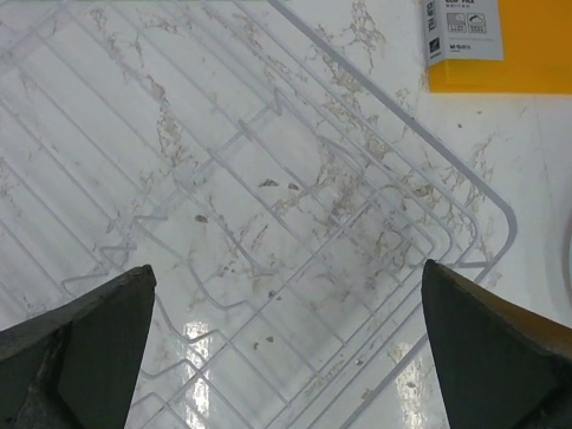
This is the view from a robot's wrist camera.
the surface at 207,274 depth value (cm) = 36.7
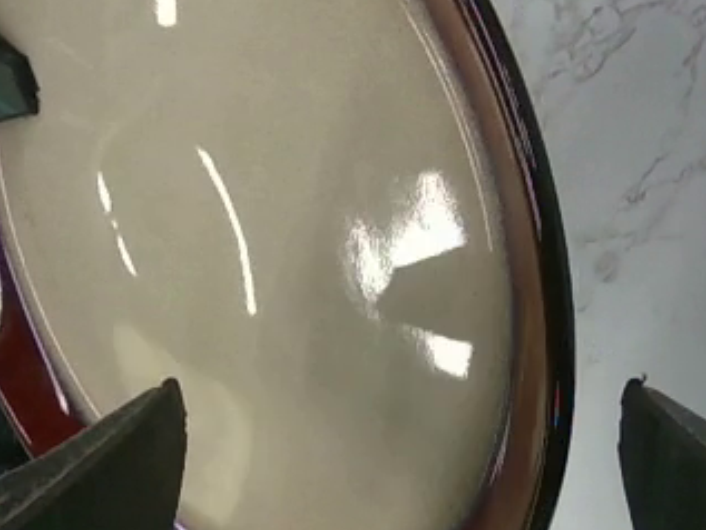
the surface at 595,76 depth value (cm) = 37.1
